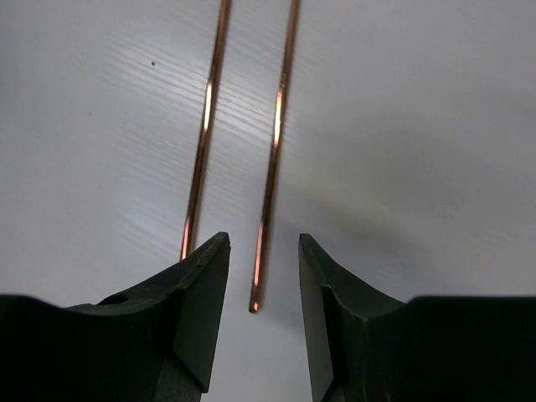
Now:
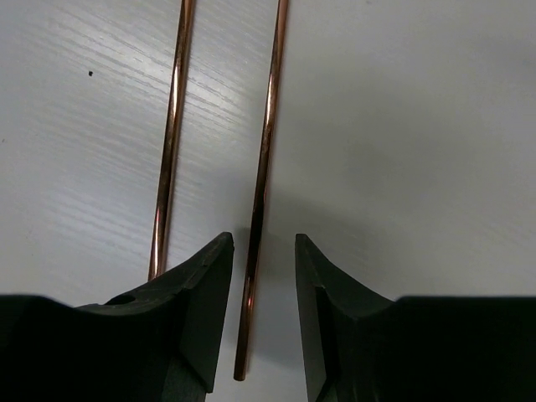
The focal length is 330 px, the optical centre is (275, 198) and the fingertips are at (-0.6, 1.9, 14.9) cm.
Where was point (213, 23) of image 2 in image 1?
[239, 45]
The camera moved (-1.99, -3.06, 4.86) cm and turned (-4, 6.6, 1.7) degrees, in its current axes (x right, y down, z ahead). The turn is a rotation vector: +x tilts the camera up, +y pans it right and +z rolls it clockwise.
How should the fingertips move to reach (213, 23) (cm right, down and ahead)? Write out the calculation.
In image 1: (239, 45)
Lens distortion: small
Without the rotation = (239, 45) rotated by (4, -6.6, -1.7) degrees = (193, 14)
Shift in x = 193 - 213 = -20 px
Pixels from centre = 193 - 275 = -82 px
Depth = (focal length × move right - pixels from centre × move ahead) / shift = (330 × (-1.99) - (-82) × 4.86) / (-20) = (-656.7 - (-398.52)) / (-20) = -258.18 / (-20) = 12.9 cm
Right of the camera = (x - centre x) × depth / focal length = (213 - 275) × 12.9 / 330 = -2.4 cm
Down from the camera = (y - centre y) × depth / focal length = (23 - 198) × 12.9 / 330 = -6.8 cm
Offset = (right, down, depth) - fingertips = (-2.4, -6.8, 12.9) - (-0.6, 1.9, 14.9) = (-1.8, -8.7, -2.0) cm
If I closed now, would that point be between the fingertips? no
